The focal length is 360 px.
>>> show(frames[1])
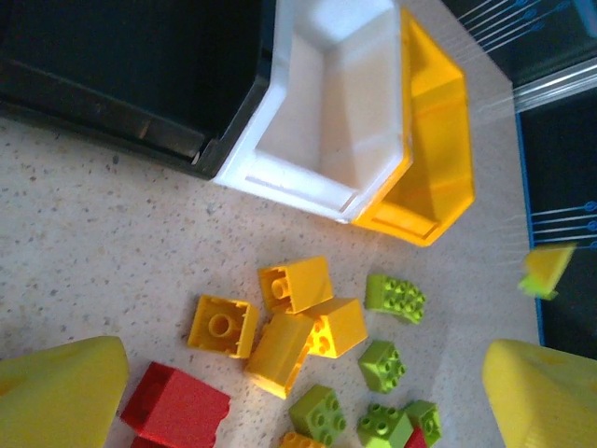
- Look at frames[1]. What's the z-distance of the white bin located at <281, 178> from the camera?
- 23.6 centimeters
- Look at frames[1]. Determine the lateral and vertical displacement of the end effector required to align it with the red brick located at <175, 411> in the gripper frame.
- 6.3 centimeters left, then 9.0 centimeters down
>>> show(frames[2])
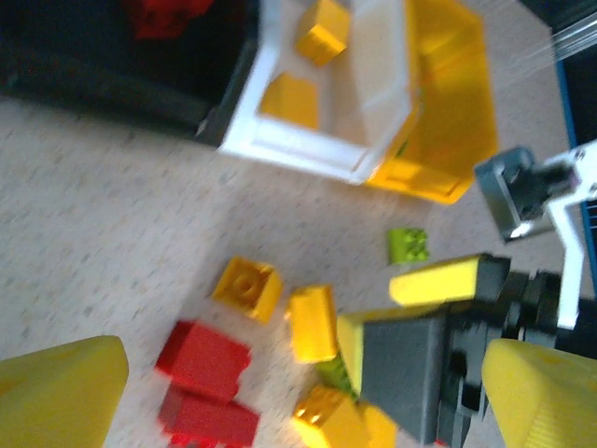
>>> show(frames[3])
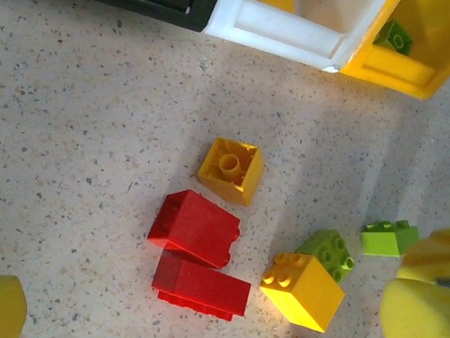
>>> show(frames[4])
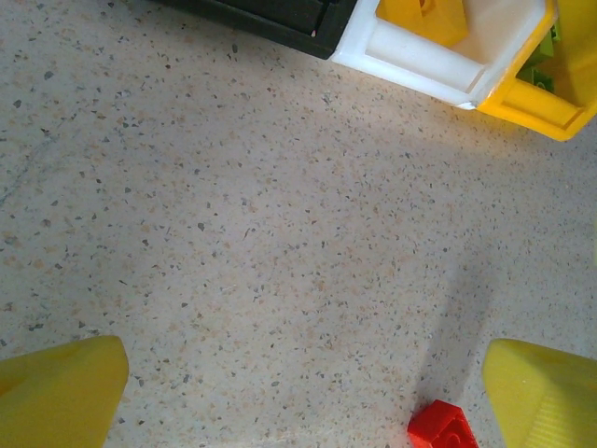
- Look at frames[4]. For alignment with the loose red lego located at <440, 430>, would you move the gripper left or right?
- Right
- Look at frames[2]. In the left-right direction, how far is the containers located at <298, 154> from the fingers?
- 0.4 centimeters left
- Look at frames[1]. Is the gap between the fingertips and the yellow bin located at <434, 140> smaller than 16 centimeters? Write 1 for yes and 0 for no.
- 0
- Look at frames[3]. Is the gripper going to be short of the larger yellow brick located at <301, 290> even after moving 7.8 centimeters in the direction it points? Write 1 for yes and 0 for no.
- 1
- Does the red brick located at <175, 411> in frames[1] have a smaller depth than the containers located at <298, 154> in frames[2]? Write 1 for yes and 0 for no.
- 1
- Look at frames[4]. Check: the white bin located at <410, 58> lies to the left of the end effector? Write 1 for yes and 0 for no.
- 0
